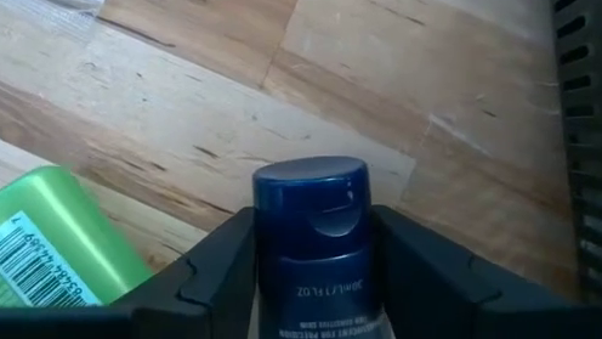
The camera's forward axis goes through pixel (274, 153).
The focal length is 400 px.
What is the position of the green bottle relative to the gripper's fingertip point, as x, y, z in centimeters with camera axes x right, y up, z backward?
[-6.9, -0.3, 1.5]

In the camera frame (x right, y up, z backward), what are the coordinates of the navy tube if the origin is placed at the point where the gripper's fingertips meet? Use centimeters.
[-0.4, -0.4, 2.2]

